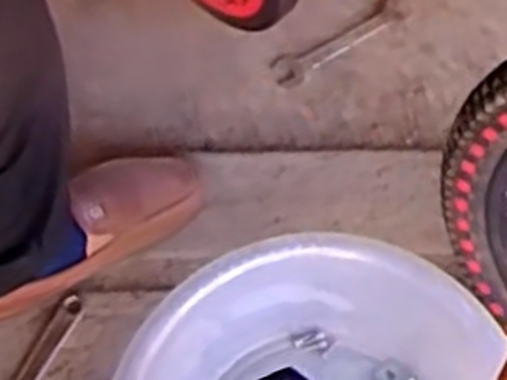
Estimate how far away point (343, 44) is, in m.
1.180
